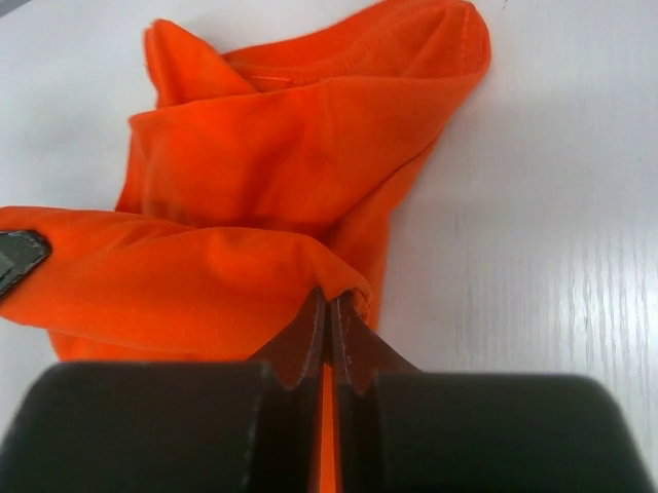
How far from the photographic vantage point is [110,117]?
30.4cm

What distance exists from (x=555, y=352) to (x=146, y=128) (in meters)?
0.23

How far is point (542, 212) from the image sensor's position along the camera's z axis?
0.575 ft

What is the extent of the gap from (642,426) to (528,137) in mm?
128

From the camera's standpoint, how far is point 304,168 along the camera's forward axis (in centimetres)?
19.8

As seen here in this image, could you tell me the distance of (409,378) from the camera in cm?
3.3

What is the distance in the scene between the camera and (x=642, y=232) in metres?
0.16

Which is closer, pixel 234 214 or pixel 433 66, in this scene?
pixel 433 66

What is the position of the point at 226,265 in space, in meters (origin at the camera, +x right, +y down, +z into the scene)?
(-0.042, 0.005, 0.163)

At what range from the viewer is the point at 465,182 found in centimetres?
19.0

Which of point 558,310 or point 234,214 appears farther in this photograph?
point 234,214

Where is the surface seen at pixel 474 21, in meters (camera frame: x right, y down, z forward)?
(0.064, -0.102, 0.176)

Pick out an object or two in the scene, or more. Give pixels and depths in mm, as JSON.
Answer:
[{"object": "orange cloth", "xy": [288, 175], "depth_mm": 202}]

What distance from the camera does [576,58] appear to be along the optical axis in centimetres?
16.9

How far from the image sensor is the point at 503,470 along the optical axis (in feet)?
0.10

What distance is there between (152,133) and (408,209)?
146 millimetres

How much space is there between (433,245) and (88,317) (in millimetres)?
154

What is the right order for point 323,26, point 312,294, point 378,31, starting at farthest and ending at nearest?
point 323,26, point 378,31, point 312,294
